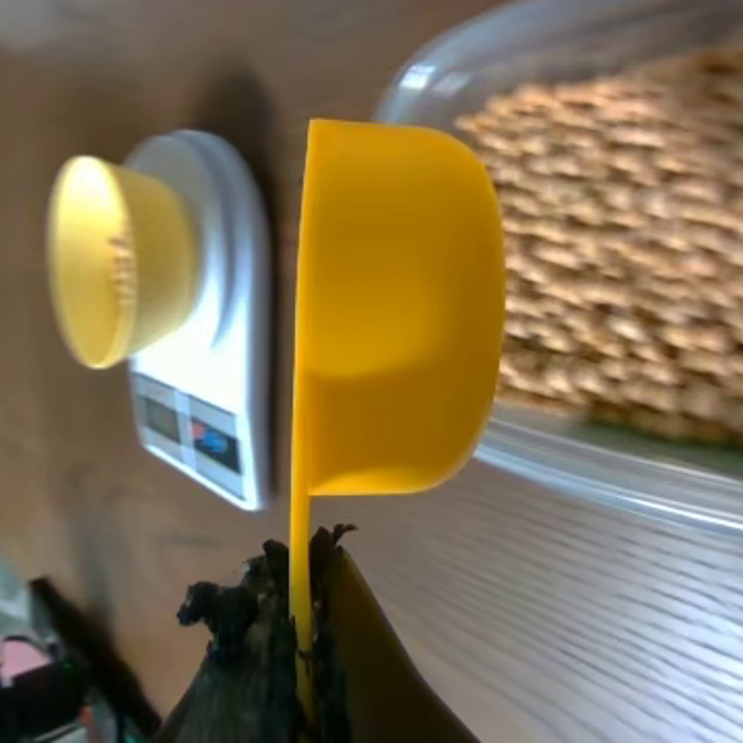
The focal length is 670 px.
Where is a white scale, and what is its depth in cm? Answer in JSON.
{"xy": [201, 370], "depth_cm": 41.0}
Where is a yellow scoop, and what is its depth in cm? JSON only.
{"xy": [399, 269], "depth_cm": 9.7}
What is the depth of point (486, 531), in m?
0.28
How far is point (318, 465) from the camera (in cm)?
9.4
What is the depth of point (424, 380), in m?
0.10
